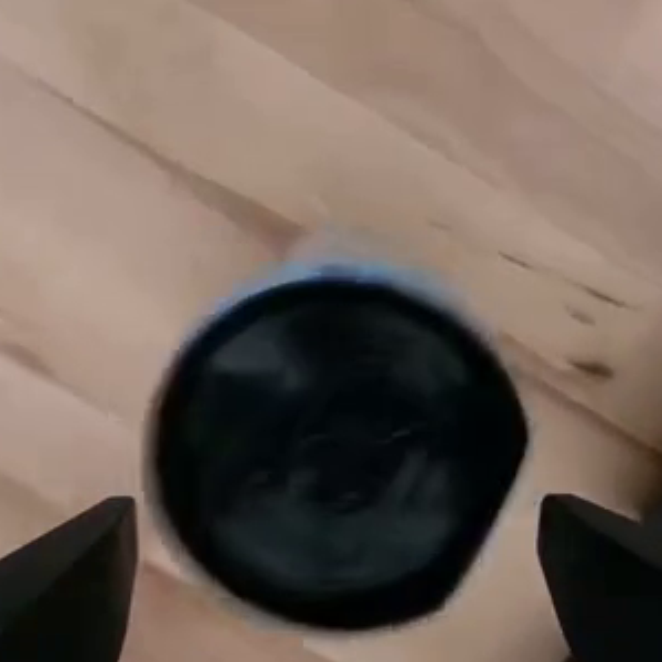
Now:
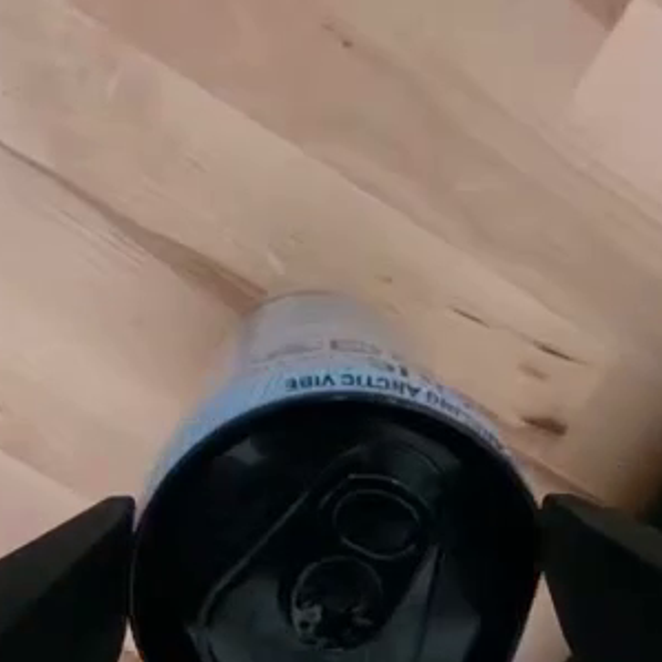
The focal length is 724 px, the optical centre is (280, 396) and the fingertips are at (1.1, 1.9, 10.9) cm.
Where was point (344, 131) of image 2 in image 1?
[397, 82]
